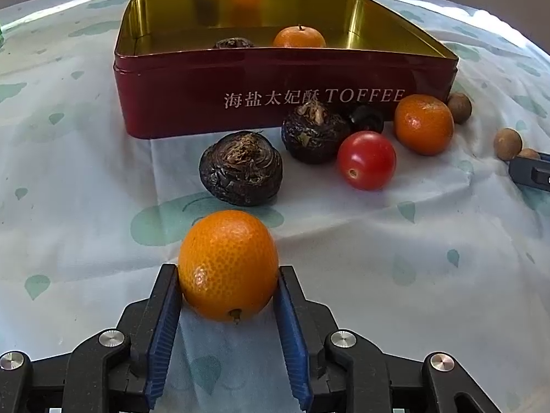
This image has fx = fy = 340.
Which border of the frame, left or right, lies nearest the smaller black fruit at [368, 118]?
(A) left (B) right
B
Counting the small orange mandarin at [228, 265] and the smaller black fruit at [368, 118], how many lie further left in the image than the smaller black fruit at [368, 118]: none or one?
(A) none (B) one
B
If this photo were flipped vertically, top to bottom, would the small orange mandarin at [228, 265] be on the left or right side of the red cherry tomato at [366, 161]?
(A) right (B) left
B
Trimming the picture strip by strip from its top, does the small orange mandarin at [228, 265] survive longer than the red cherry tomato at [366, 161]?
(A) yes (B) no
A
